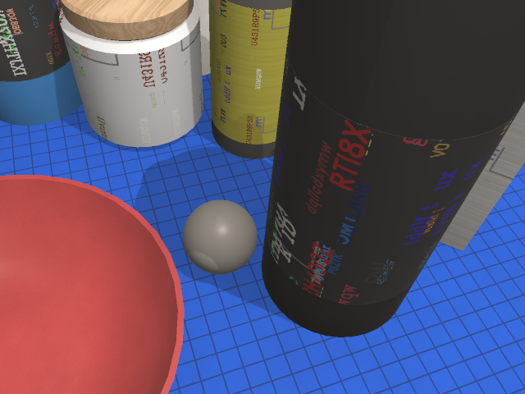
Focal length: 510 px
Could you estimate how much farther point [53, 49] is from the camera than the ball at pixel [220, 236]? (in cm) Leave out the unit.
6.4
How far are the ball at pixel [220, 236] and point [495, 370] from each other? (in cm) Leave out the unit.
16.6
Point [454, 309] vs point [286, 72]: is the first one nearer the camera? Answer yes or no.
no
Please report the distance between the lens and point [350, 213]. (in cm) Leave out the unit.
19.5
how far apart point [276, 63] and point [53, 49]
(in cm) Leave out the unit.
15.2
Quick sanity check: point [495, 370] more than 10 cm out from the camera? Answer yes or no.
yes
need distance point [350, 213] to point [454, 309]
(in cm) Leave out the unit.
14.1
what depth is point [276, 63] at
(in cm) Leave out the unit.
29.7
